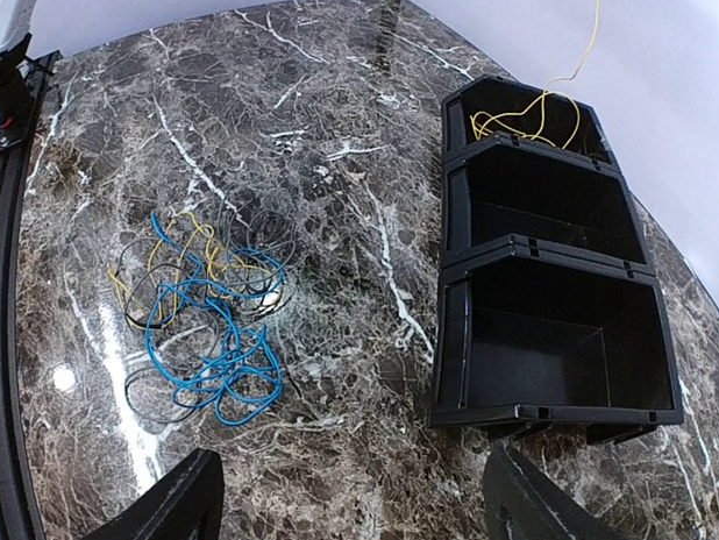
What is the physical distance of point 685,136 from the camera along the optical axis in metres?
0.365

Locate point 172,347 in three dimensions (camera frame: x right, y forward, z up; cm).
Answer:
(-14.2, 27.7, -5.9)

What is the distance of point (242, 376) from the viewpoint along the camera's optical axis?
273mm

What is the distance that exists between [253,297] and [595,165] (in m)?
0.331

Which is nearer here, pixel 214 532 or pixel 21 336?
pixel 214 532

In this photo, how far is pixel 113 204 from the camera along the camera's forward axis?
0.343m

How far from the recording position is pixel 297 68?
0.496 metres

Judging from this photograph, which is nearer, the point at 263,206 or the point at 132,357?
the point at 132,357

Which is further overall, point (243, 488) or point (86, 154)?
point (86, 154)

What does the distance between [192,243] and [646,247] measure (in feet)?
1.286

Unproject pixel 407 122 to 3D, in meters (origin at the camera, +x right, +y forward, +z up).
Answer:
(0.058, 0.449, 0.174)

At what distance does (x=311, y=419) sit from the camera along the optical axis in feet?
0.860

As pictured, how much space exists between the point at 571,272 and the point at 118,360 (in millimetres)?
347

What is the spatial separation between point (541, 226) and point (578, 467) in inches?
9.19

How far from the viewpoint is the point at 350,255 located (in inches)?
13.33

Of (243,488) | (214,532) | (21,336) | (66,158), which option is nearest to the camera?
(214,532)

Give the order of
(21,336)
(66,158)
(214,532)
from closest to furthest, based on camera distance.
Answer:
(214,532) → (21,336) → (66,158)

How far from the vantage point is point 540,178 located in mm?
341

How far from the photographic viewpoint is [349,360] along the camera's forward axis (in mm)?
289

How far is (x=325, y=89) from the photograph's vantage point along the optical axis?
1.549 feet

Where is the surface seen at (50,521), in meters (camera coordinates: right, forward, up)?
(-0.223, 0.187, -0.183)

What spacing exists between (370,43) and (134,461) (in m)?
0.617

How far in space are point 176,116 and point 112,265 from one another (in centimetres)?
21.4
